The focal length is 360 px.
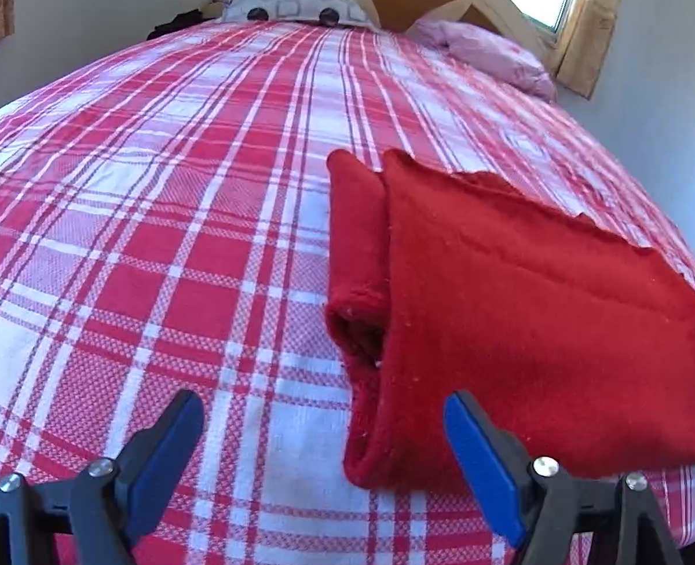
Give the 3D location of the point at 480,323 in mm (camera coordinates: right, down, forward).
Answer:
(65, 19, 162)

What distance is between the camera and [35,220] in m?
0.173

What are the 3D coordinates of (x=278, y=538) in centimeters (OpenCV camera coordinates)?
(-2.4, 9.4, 10.4)

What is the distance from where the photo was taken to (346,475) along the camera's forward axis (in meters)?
0.124

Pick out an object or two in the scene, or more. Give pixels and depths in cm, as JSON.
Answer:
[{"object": "folded red garment", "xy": [533, 323], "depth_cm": 17.7}, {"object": "bed", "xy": [157, 265], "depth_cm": 17.5}]

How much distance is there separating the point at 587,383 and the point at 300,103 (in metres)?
0.402

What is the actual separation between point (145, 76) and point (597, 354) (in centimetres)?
61.4

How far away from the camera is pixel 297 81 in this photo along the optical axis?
0.447 meters

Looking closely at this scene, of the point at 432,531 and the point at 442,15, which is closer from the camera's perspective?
the point at 432,531

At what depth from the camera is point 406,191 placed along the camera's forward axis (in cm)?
21.4

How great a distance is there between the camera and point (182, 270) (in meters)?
0.177

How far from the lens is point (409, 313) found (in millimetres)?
144

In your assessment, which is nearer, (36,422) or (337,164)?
(36,422)

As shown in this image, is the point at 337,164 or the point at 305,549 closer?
the point at 305,549

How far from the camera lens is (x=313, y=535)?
0.108 m

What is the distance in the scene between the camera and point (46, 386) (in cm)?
11.3

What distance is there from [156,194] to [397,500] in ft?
0.768

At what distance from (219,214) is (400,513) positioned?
197 mm
